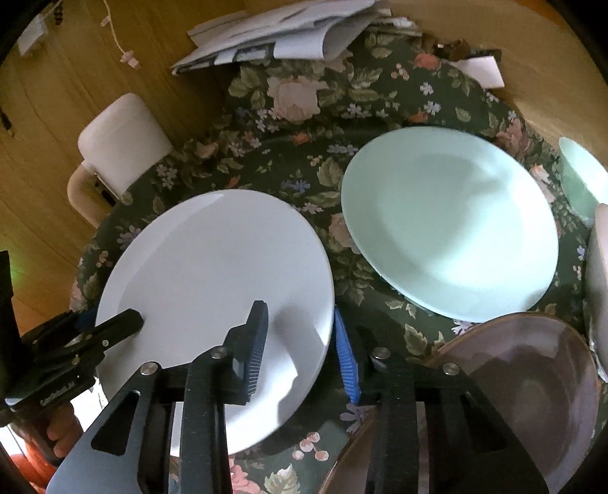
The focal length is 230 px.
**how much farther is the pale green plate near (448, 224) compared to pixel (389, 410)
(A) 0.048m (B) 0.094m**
B

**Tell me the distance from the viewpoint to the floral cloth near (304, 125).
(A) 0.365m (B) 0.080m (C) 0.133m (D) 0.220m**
D

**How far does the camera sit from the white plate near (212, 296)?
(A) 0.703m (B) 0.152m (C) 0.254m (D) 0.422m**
B

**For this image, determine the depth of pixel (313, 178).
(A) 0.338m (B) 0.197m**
B

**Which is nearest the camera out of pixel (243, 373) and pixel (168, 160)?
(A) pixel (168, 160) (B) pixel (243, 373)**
B

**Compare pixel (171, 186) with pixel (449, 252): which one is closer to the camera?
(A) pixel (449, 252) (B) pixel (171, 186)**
A

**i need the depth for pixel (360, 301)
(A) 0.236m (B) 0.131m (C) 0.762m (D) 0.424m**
B

